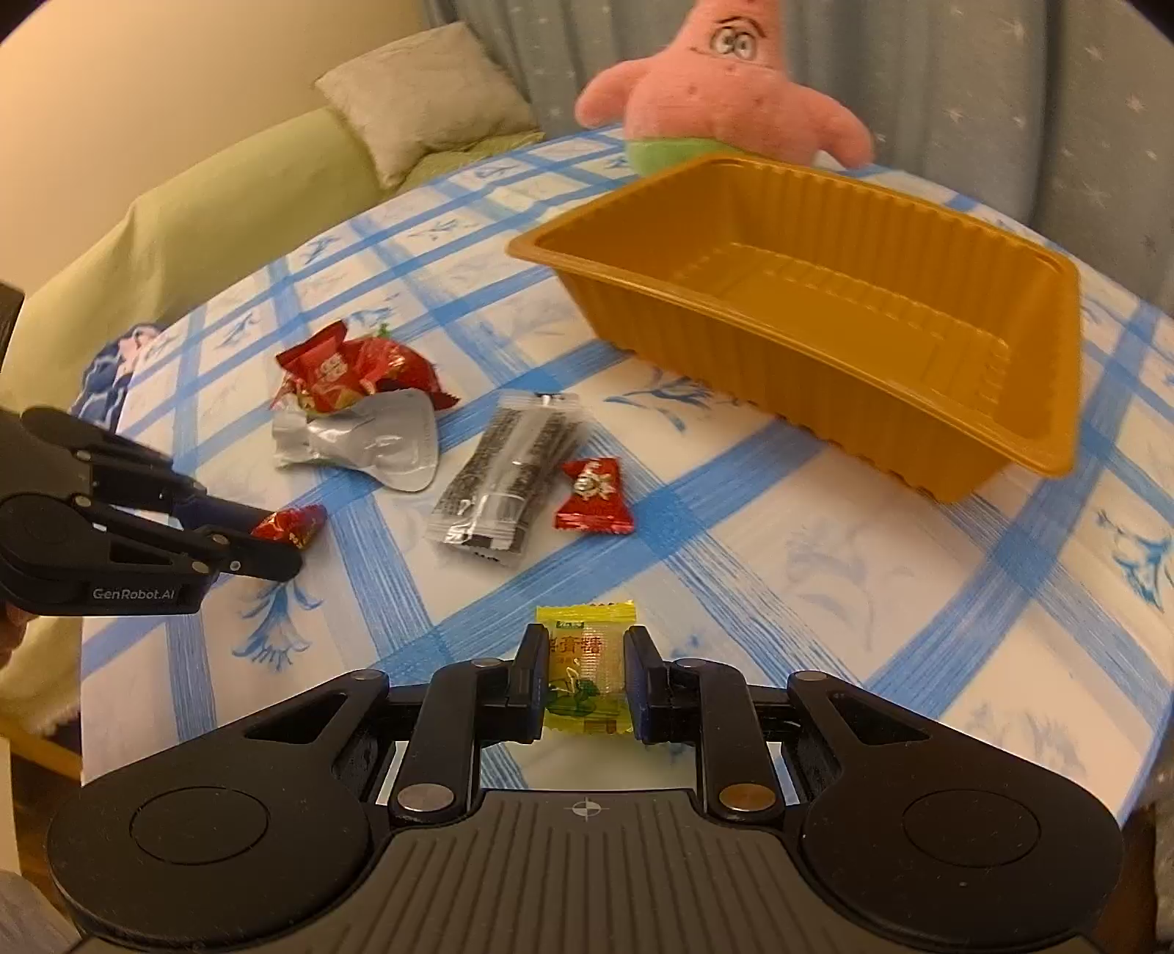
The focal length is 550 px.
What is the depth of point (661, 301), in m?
0.228
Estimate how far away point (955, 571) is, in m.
0.185
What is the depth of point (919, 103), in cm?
44.0
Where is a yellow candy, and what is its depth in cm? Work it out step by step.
Position in the image: (587, 672)
Edge pixels: (585, 604), (593, 734)
Apparent span = sqrt((593 - 585)**2 + (734 - 604)**2) = 130 px
Actual span ~ 3.5 cm
Distance = focal length * actual span / apparent span = 550 * 3.5 / 130 = 14.8 cm
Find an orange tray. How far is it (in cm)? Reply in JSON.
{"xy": [844, 309], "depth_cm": 29.7}
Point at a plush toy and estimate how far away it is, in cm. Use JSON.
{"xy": [719, 81], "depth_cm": 31.5}
